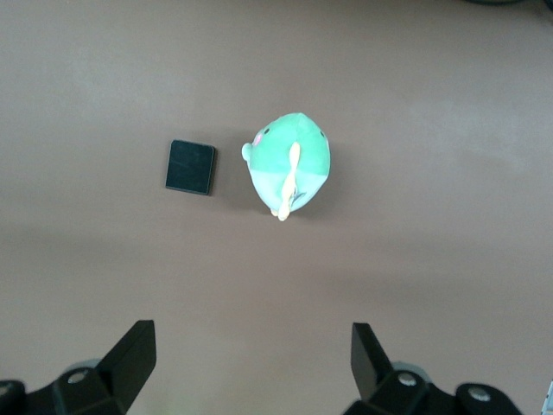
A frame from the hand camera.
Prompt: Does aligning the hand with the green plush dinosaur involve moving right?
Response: Yep

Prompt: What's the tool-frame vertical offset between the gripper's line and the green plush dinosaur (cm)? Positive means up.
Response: +9.2

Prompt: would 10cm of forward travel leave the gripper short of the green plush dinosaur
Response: Yep

